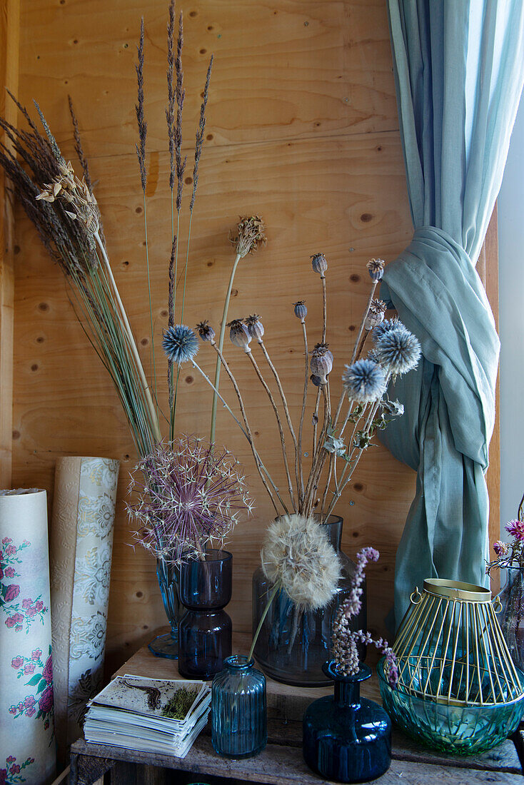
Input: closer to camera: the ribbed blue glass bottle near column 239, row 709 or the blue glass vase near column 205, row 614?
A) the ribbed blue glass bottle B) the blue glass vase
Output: A) the ribbed blue glass bottle
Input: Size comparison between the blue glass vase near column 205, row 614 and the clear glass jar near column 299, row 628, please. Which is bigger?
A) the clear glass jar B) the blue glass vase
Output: A) the clear glass jar
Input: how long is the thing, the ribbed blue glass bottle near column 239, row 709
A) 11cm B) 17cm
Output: A) 11cm
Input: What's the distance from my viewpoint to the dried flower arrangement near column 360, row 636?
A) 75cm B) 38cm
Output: A) 75cm
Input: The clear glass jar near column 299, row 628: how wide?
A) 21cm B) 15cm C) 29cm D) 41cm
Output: B) 15cm
